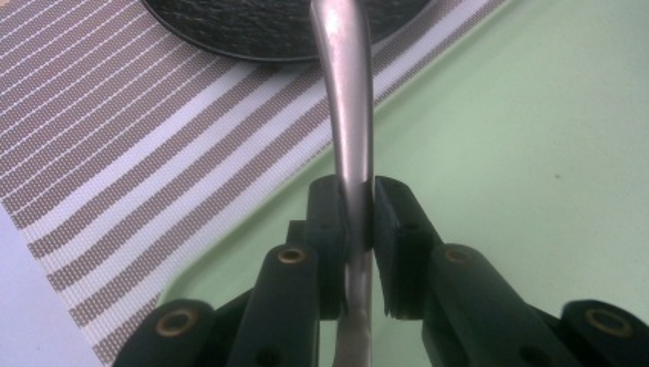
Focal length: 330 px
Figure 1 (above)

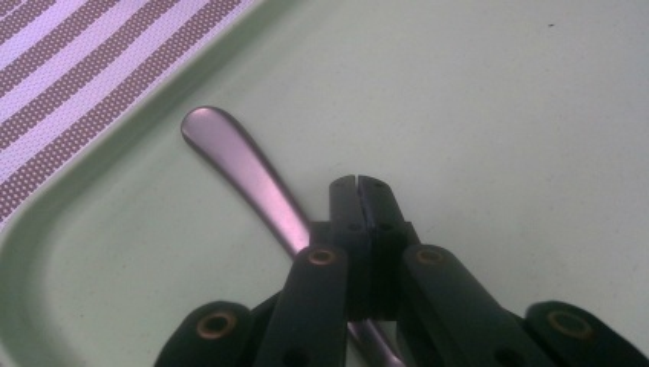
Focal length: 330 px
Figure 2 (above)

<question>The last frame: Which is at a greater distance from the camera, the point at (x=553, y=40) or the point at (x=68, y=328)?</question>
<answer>Looks like the point at (x=553, y=40).</answer>
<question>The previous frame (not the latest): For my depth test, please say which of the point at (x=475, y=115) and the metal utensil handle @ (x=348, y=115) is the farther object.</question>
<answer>The more distant is the point at (x=475, y=115).</answer>
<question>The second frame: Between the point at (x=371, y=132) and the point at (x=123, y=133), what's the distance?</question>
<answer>That's roughly 3.5 inches.</answer>
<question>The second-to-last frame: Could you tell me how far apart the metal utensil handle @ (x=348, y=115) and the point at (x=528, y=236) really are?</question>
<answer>approx 5.3 inches</answer>
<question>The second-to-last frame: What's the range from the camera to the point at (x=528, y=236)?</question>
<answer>I'd say 6.8 inches.</answer>
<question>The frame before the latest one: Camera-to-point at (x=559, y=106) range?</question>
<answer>Somewhere near 7.5 inches.</answer>
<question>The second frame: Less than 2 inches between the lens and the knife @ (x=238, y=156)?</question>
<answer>no</answer>
